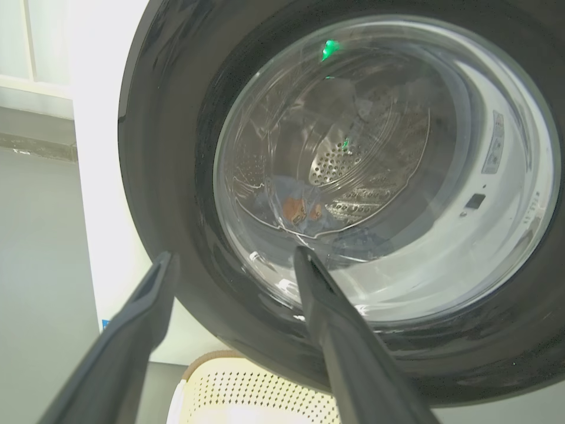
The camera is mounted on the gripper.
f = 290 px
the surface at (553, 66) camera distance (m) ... 0.249
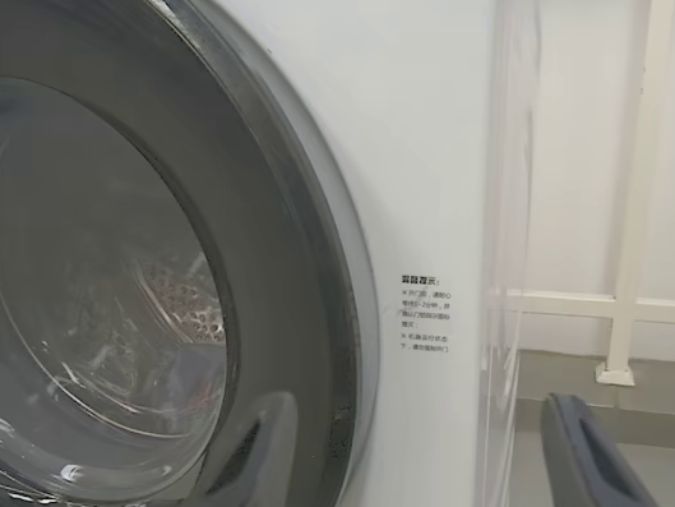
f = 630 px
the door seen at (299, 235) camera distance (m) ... 0.320
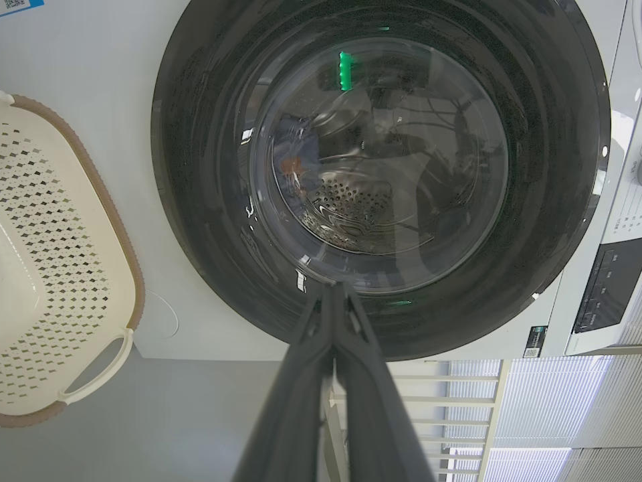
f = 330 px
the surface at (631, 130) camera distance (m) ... 0.286
